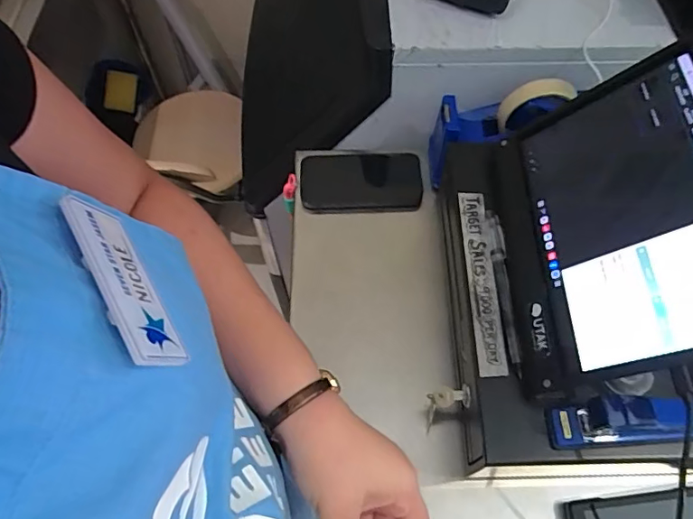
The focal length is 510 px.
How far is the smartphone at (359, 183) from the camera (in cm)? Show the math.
Edges: (298, 184), (423, 181)
Physical span across the view ≈ 15.5 cm
Span in pixels = √((423 − 298)² + (184 − 181)²) = 125 px
Depth = focal length × physical span / span in pixels = 510 × 15.5 / 125 = 63.2 cm
